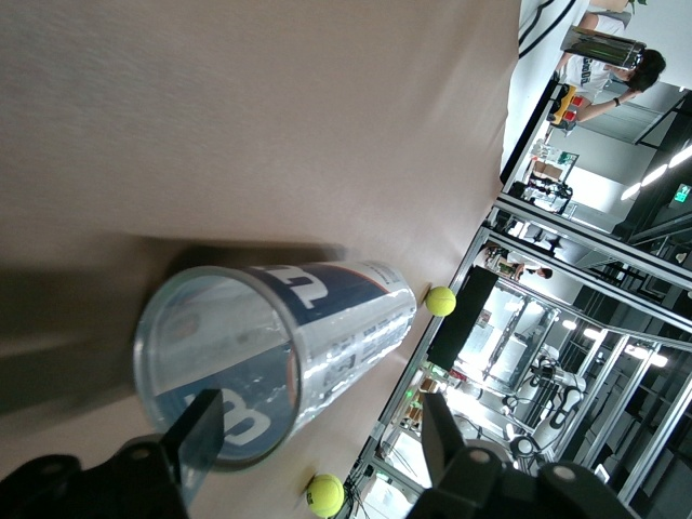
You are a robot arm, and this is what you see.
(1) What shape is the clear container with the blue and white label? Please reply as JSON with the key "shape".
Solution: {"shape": "cylinder"}
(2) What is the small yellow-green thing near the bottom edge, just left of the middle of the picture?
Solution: It is a tennis ball.
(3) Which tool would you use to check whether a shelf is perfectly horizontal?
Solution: A spirit level
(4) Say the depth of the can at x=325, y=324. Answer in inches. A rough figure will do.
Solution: around 7 inches
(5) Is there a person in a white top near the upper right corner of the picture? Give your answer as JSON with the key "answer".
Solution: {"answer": "yes"}
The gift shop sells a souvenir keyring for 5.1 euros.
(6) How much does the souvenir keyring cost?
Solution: 5.1 euros
